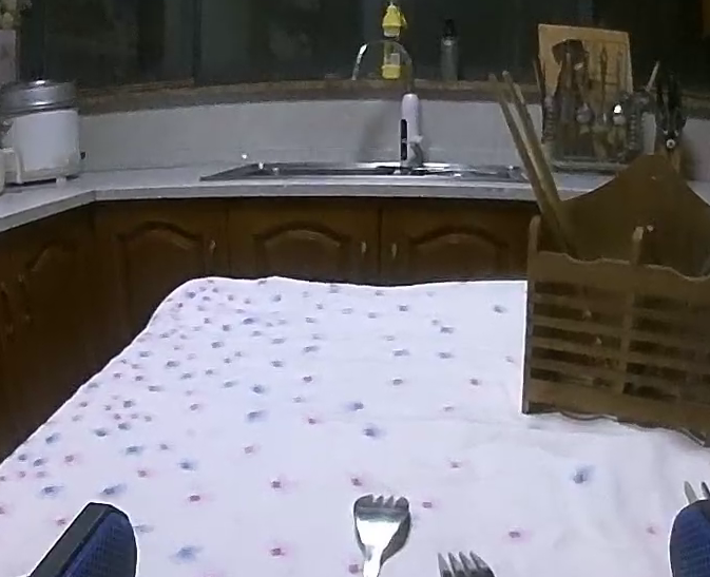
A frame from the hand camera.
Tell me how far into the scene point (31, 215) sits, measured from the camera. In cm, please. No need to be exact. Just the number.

125

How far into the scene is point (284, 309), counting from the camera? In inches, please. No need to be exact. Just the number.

27

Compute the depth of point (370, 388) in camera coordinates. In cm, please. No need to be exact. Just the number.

50

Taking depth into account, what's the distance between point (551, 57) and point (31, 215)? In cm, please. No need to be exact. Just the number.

139

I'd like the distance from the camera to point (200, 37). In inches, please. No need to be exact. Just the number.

83

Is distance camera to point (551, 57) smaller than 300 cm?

Yep.

